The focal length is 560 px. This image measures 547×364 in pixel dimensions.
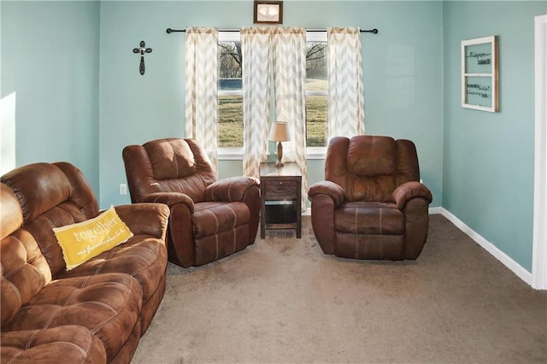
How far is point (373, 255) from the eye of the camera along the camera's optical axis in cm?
458

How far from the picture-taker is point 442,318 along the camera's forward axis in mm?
3504

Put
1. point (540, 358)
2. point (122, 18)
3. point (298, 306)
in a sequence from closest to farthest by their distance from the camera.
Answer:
point (540, 358) → point (298, 306) → point (122, 18)

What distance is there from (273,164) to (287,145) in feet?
1.48

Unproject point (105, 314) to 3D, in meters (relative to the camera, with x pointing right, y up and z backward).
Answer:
(-0.76, -0.59, -2.51)

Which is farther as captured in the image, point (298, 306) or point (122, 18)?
point (122, 18)

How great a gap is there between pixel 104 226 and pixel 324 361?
162 cm

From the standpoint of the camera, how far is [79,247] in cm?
330

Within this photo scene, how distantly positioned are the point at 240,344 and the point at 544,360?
164 cm

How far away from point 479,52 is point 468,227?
1651 millimetres

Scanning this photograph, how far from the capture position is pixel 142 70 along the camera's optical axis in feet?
19.4

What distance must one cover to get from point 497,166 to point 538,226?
852 mm

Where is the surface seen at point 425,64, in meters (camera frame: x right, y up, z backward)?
(1.66, 1.29, -6.11)

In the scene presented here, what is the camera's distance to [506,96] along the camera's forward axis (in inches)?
178

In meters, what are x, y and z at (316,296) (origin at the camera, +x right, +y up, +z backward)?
(0.30, -0.80, -3.89)

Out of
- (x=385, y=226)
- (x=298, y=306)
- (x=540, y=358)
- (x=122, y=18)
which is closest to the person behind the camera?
(x=540, y=358)

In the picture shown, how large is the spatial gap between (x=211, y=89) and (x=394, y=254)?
266 centimetres

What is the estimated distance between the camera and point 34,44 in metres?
4.38

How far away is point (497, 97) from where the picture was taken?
4.66 meters

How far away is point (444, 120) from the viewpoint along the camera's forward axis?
243 inches

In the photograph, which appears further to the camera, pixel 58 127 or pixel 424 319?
pixel 58 127

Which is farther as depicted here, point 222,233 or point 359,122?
point 359,122

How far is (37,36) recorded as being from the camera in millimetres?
4414
